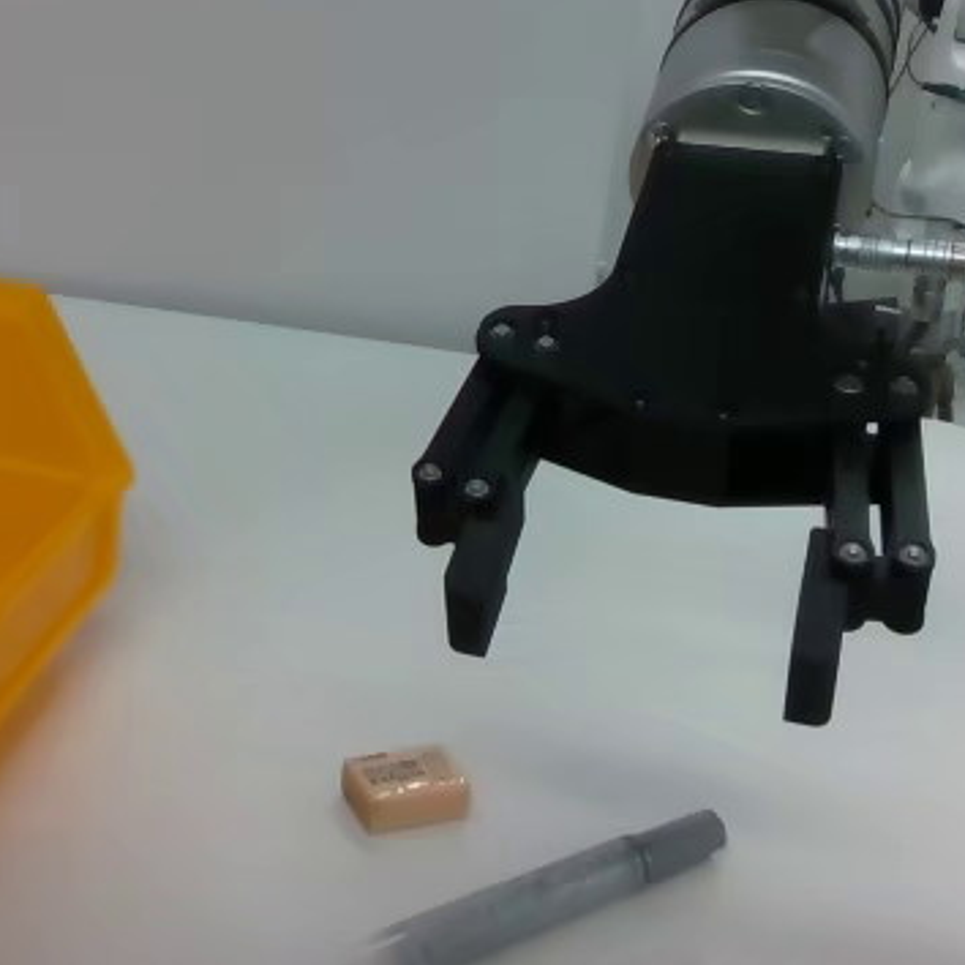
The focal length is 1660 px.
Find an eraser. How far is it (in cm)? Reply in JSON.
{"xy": [404, 786], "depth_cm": 48.2}
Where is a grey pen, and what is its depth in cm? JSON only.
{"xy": [557, 898], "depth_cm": 44.6}
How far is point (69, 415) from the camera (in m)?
0.542
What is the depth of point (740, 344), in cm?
35.5
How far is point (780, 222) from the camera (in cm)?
34.7
